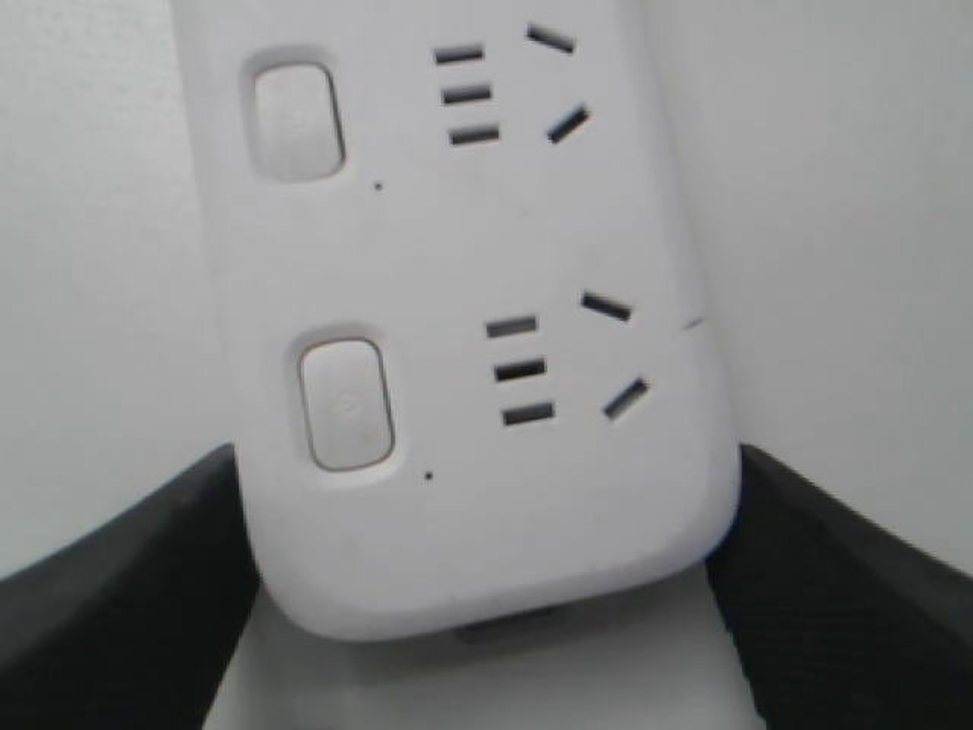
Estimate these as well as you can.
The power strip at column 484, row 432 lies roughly 0.027 metres from the fingertips.
